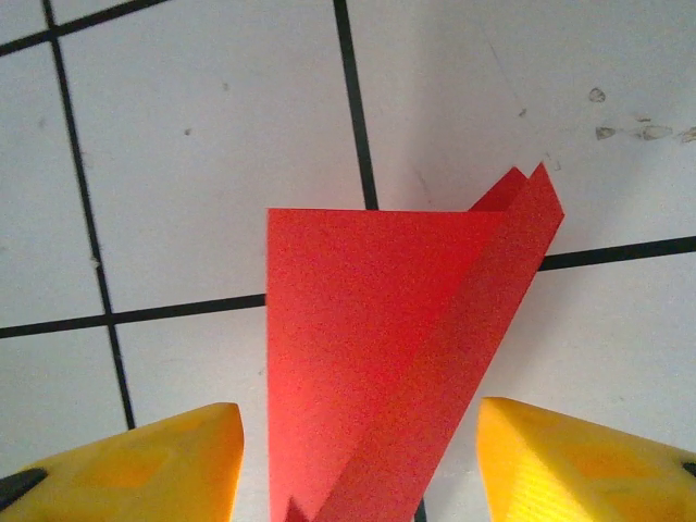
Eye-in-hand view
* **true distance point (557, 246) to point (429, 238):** 0.035 metres.
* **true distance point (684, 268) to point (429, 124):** 0.076 metres.
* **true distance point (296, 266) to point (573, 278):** 0.076 metres.
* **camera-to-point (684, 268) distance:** 0.109 metres.
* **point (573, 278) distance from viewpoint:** 0.115 metres.
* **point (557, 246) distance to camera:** 0.116 metres.
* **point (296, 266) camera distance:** 0.121 metres.
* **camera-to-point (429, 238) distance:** 0.114 metres.
